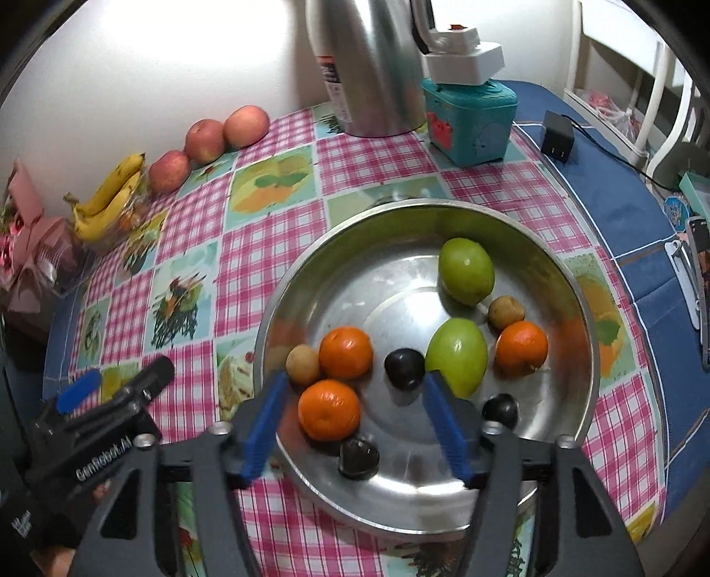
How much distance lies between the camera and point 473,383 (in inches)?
5.60

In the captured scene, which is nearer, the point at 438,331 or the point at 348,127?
the point at 438,331

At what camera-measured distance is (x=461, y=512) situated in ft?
0.398

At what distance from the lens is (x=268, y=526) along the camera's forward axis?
15.3cm

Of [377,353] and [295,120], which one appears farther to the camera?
[295,120]

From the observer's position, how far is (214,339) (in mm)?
229

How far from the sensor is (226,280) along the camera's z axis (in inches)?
9.92

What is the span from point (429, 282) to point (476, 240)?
0.051m

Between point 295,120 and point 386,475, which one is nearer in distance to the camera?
point 386,475

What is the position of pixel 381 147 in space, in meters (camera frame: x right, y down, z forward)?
(0.033, -0.187, 0.282)

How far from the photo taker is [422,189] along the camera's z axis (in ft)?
0.796

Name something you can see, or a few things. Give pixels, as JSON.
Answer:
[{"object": "table", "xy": [621, 208]}]

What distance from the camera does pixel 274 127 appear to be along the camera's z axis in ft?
1.197

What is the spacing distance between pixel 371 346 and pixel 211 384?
0.151 metres

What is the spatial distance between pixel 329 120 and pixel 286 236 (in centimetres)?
22.7

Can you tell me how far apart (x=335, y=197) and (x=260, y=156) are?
170 mm

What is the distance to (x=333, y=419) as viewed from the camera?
0.152m

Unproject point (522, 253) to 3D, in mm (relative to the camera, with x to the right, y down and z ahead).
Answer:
(126, -39, 173)
